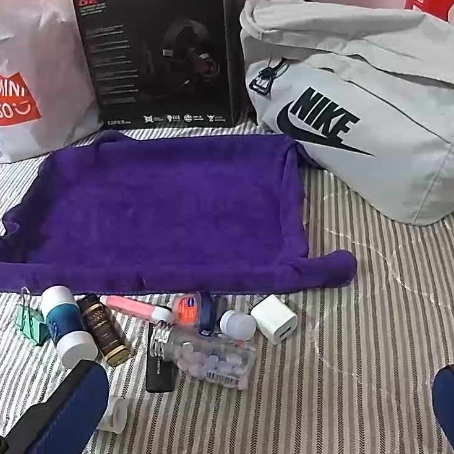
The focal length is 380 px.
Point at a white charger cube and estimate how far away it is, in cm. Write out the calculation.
Pixel: (271, 316)
Edge pixels: (260, 301), (288, 334)
Apparent size = √((288 − 260)² + (334 − 301)²) = 43 px
True size ≈ 3.6 cm
Distance from the camera = focal length × true size / apparent size = 380 × 3.6 / 43 = 31.8 cm
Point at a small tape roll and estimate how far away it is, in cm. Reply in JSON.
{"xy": [114, 422], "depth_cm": 26.1}
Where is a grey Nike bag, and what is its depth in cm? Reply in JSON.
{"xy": [388, 98], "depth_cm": 33.7}
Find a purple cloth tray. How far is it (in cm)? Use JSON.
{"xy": [117, 213], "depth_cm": 41.5}
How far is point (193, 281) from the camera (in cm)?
32.8
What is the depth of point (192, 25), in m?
0.411
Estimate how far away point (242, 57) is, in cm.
47.7
